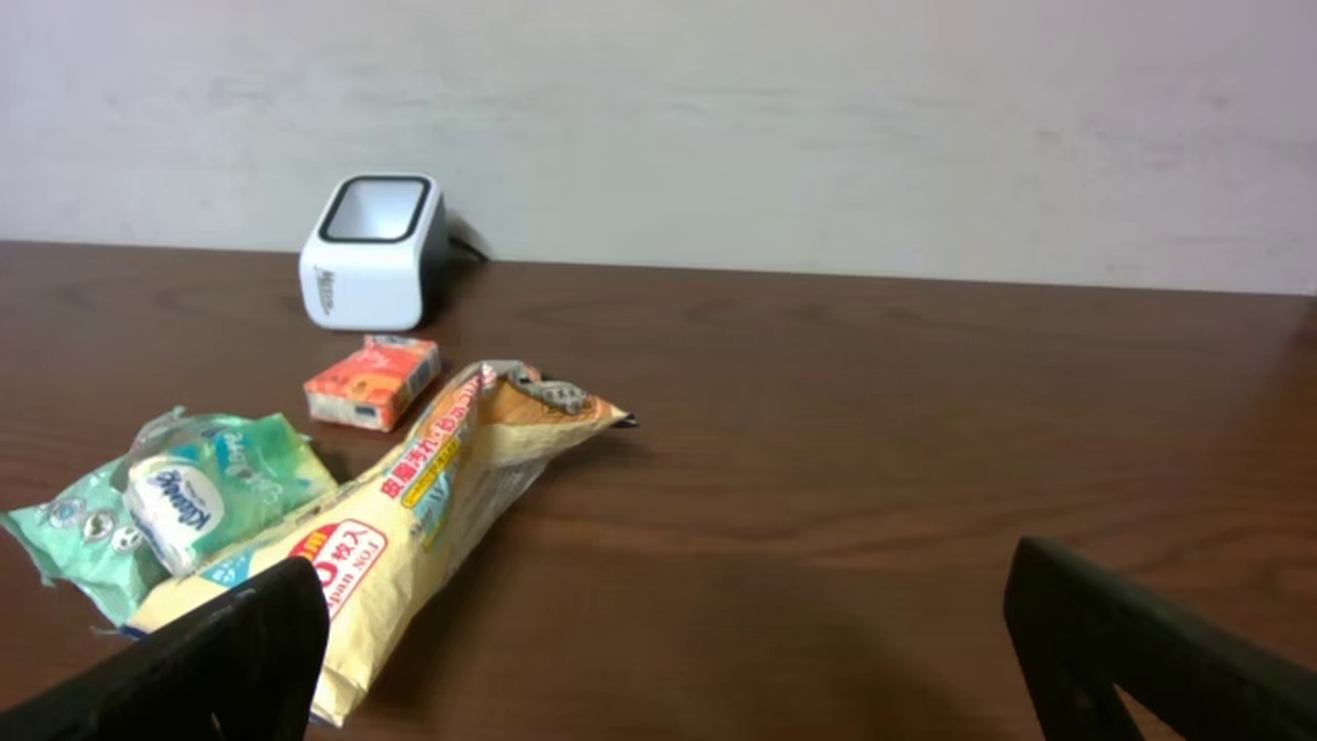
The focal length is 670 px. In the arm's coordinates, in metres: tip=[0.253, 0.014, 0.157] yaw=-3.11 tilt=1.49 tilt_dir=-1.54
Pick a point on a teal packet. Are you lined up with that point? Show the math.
Teal packet: pixel (217, 486)
Where the gripper would land if it went straight down: below the picture
Gap right in the picture ≈ -0.186 m
Gap up in the picture ≈ 0.157 m
Picture right, in the arm's axes = (cos(yaw), sin(yaw)) = (cos(-3.11), sin(-3.11)) = (-1.000, -0.032)
Picture up, in the arm's axes = (-sin(yaw), cos(yaw)) = (0.032, -1.000)
Move = gap right × picture right + gap up × picture up = -0.186 × (-1.000, -0.032) + 0.157 × (0.032, -1.000) = (0.191, -0.151) m
New position = tip + move = (0.253, 0.014) + (0.191, -0.151) = (0.444, -0.137) m
Length of the move = √(0.191² + (-0.151)²) = 0.243 m
Lined up (within 0.02 m)? 0.243 ≥ 0.02, so no
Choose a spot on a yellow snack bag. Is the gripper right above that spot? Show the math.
Yellow snack bag: pixel (385, 538)
Where the gripper would land if it went straight down: below the picture
Gap right in the picture ≈ -0.093 m
Gap up in the picture ≈ 0.108 m
Picture right, in the arm's axes = (cos(yaw), sin(yaw)) = (cos(-3.11), sin(-3.11)) = (-1.000, -0.032)
Picture up, in the arm's axes = (-sin(yaw), cos(yaw)) = (0.032, -1.000)
Move = gap right × picture right + gap up × picture up = -0.093 × (-1.000, -0.032) + 0.108 × (0.032, -1.000) = (0.096, -0.105) m
New position = tip + move = (0.253, 0.014) + (0.096, -0.105) = (0.349, -0.091) m
Length of the move = √(0.096² + (-0.105)²) = 0.142 m
Lined up (within 0.02 m)? 0.142 ≥ 0.02, so no
